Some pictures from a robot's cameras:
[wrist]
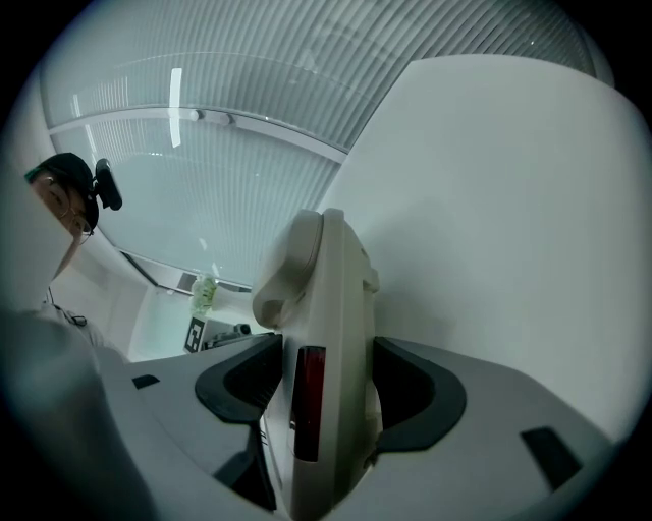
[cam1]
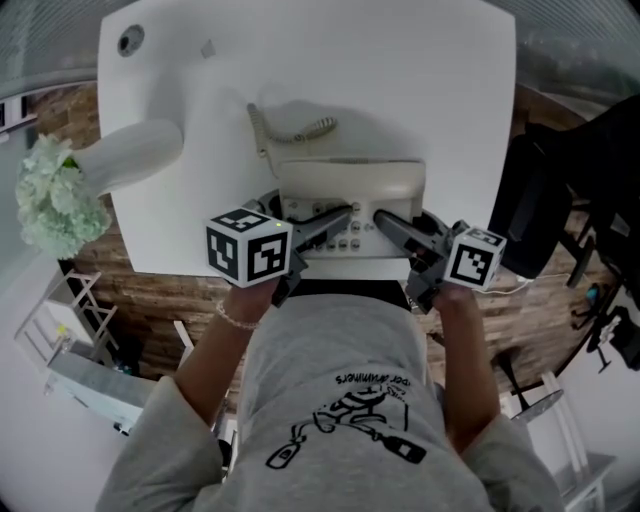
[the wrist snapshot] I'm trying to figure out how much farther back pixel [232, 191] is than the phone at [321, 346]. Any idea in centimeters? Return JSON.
{"value_cm": 36.9}
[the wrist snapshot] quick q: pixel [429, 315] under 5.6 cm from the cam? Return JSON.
{"value": false}
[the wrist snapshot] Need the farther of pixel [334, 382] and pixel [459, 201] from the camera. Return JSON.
{"value": "pixel [459, 201]"}
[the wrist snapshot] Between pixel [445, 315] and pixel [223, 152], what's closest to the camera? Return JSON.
{"value": "pixel [445, 315]"}
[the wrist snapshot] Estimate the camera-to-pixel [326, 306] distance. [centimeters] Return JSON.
{"value_cm": 6.3}
